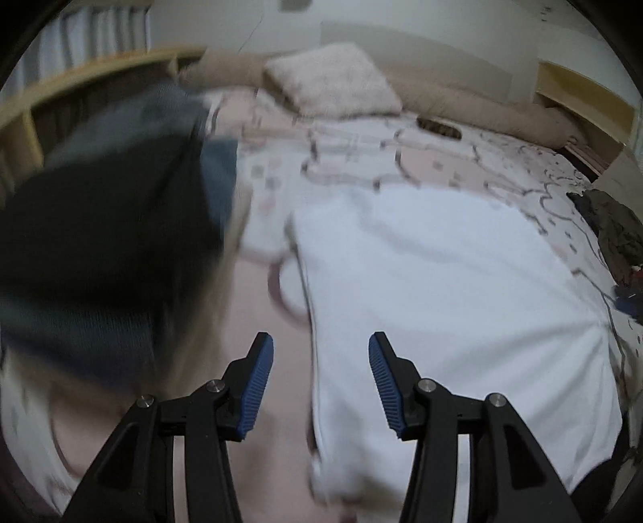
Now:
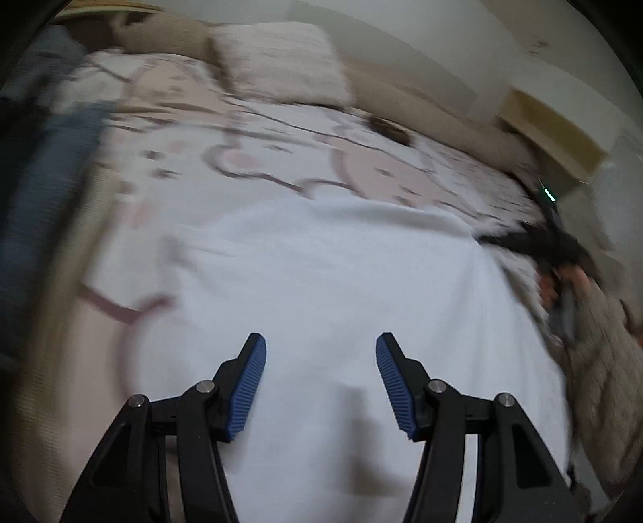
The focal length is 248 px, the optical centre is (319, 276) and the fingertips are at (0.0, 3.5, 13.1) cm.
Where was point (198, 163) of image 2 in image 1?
[294, 172]
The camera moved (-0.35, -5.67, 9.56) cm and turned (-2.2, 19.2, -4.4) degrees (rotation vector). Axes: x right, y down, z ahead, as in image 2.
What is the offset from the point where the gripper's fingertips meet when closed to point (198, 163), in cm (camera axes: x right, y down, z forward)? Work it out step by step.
Same point in image 1: (294, 172)
Lens distortion: too large to triangulate
Estimated depth ≈ 25.6 cm
Right of the camera ≈ -14.9 cm
Down from the camera ≈ -13.9 cm
Offset = (right, down, depth) - fingertips = (-14.9, -13.9, 25.6) - (0.0, 3.5, 13.1) = (-14.9, -17.4, 12.5) cm
Between the fingers? no
